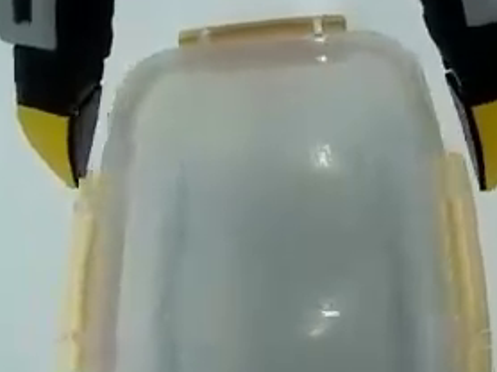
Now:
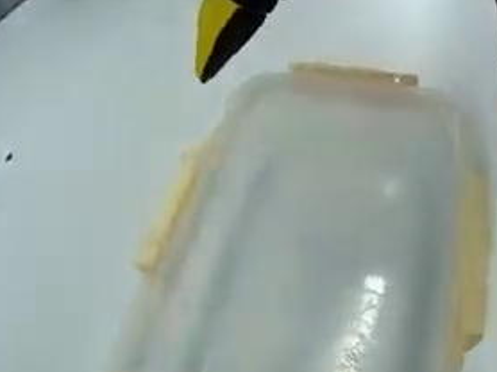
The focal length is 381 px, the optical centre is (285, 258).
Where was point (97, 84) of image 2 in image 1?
out of view
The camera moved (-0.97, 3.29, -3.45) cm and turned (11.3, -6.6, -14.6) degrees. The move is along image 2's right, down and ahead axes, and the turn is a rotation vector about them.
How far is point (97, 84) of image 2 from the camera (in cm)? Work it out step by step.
In image 1: out of view, so can't triangulate
Depth ≈ 32.1 cm
